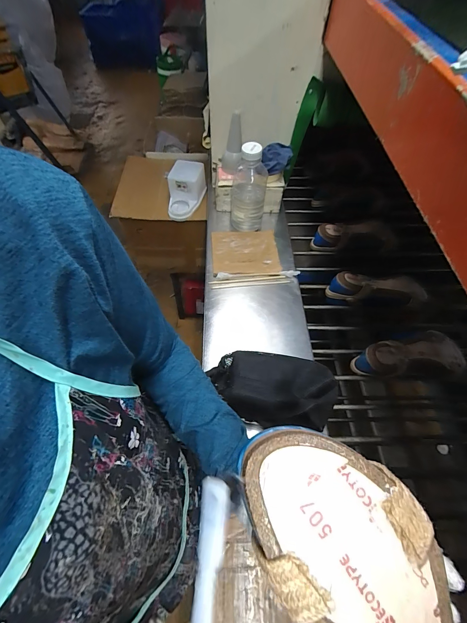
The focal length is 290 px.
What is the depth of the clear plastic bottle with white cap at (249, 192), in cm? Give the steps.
Edge pixels: (254, 141), (243, 231)
True size across the line of sight ≈ 23.8 cm
Apparent size = √((254 - 243)² + (231 - 141)²) = 91 px
Distance from the camera = focal length · true size / apparent size = 290 · 23.8 / 91 = 75.8 cm
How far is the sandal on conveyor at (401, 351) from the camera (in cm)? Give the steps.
Edge pixels: (350, 361), (466, 363)
True size across the line of sight ≈ 25.9 cm
Apparent size = √((466 - 350)² + (363 - 361)²) = 116 px
Distance from the camera = focal length · true size / apparent size = 290 · 25.9 / 116 = 64.8 cm
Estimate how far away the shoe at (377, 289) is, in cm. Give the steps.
Edge pixels: (326, 287), (428, 295)
True size across the line of sight ≈ 26.2 cm
Apparent size = √((428 - 326)² + (295 - 287)²) = 102 px
Distance from the camera = focal length · true size / apparent size = 290 · 26.2 / 102 = 74.5 cm
